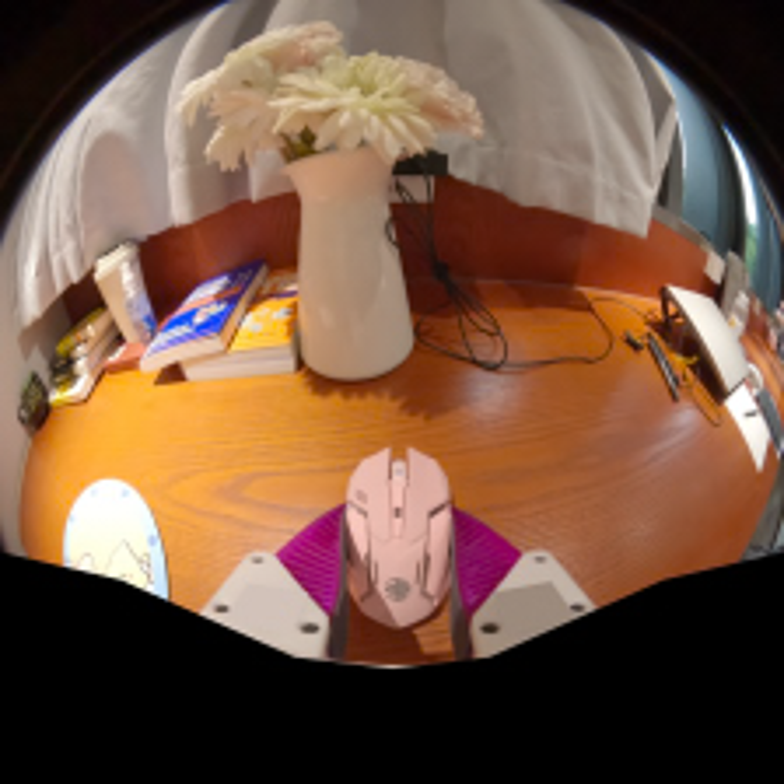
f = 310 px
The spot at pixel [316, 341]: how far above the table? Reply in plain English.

Its height is 1.7 inches.

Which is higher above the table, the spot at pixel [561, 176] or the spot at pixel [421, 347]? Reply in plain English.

It's the spot at pixel [561, 176].

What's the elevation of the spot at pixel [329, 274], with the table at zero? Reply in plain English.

Its height is 4.4 inches.

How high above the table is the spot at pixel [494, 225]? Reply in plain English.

Its height is 4.0 inches.

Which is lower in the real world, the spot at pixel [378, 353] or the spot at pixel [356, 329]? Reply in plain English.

It's the spot at pixel [378, 353].

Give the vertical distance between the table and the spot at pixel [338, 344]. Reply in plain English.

Its height is 1.7 inches.

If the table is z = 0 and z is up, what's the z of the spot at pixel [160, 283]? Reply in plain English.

It's 2.8 inches up.

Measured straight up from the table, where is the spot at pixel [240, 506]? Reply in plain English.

It's 0.0 inches up.

